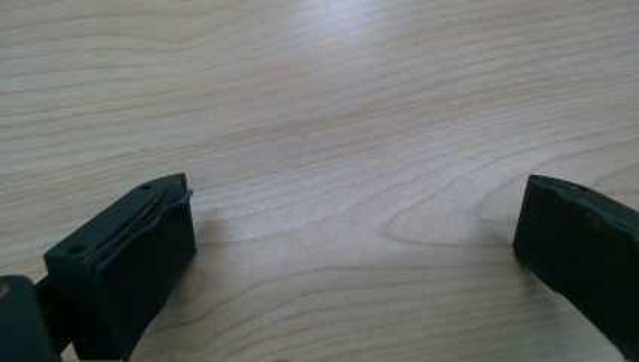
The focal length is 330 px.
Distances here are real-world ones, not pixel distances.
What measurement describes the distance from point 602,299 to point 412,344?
4.3cm

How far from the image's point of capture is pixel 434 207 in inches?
4.01

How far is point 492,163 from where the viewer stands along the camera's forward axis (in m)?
0.108

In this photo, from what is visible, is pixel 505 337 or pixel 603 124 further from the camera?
pixel 603 124

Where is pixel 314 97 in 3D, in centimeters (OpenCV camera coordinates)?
(-0.2, -3.1, 11.9)

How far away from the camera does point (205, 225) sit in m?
0.101

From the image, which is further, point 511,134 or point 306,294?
point 511,134

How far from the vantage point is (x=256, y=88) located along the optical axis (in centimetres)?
12.1

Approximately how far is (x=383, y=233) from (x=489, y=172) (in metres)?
0.041

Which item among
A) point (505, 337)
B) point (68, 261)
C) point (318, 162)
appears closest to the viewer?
point (68, 261)

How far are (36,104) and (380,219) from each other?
130 mm

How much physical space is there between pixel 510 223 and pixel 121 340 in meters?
0.104

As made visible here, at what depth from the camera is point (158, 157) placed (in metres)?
0.110

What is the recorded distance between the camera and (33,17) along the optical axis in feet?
0.449

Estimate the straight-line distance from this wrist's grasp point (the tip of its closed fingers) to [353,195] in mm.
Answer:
8

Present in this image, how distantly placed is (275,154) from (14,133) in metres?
0.093

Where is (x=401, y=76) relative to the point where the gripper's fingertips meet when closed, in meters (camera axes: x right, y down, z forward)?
(0.021, -0.041, 0.011)

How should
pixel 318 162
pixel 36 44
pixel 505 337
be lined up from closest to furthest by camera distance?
pixel 505 337
pixel 318 162
pixel 36 44

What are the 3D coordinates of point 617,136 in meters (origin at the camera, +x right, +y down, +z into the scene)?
(0.102, -0.015, 0.112)

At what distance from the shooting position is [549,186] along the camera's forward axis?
7.3cm

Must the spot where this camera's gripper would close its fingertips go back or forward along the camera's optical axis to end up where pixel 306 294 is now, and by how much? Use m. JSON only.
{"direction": "back", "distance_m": 0.020}

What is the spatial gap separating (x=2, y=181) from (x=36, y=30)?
68 millimetres

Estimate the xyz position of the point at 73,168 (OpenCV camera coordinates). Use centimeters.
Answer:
(-8.3, -0.4, 10.9)

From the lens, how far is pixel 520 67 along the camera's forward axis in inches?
4.89

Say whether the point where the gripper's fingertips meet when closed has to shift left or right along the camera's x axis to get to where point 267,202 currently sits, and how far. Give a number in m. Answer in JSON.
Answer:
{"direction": "left", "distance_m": 0.026}

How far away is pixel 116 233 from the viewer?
61 mm

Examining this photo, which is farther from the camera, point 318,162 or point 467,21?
point 467,21
